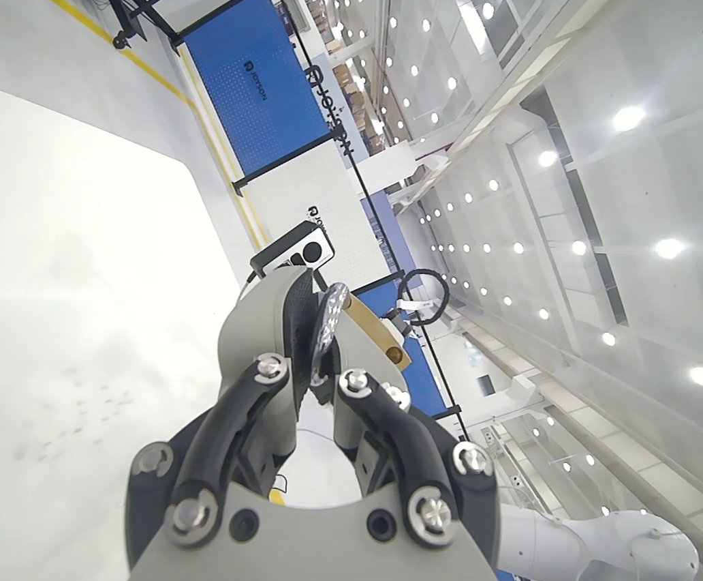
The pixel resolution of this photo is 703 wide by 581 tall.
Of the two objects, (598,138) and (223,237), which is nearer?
(223,237)

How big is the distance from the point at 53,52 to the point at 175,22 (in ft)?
6.49

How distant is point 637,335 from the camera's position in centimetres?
446.8

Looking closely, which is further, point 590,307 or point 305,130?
point 590,307

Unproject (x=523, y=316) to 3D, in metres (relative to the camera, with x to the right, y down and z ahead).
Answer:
(3.408, 0.511, 6.718)

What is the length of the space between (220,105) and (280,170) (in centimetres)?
82.2

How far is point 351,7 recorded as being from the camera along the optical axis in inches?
252.98

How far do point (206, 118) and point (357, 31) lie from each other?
5.31 meters

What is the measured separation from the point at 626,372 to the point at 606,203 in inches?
101.09

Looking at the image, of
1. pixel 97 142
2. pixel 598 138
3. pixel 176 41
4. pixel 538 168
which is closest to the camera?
pixel 97 142

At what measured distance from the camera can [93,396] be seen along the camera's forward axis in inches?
10.95

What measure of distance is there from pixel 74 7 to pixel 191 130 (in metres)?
1.03

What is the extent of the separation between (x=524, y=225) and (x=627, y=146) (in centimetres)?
213.9

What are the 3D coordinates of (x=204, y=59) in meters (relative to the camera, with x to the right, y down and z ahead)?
(-1.343, -2.127, 2.850)

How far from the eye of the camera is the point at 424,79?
6.21 metres

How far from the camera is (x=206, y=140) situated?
2720 millimetres

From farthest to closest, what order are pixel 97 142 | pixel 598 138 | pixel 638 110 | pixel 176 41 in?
pixel 598 138 > pixel 638 110 > pixel 176 41 > pixel 97 142

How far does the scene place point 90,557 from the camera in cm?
22.2

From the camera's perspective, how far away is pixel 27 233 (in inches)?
10.51

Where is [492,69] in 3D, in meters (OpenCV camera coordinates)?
(2.030, -3.163, 4.799)

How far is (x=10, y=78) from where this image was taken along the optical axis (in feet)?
3.24

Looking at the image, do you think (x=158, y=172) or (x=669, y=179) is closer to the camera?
(x=158, y=172)

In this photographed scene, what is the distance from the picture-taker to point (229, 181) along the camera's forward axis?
9.701 ft
